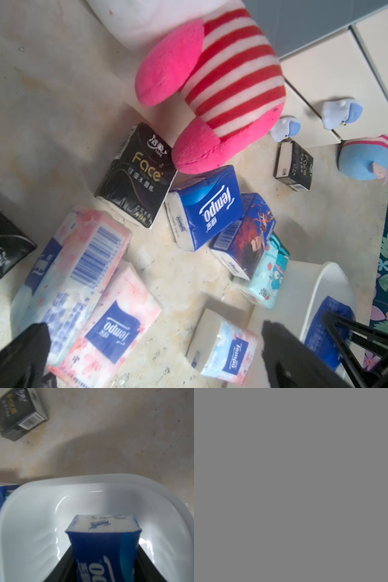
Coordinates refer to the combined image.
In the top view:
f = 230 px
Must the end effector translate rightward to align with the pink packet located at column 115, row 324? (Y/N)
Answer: N
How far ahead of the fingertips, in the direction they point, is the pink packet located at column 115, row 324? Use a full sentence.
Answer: The gripper's remaining advance to be level with the pink packet located at column 115, row 324 is 4.1 cm.
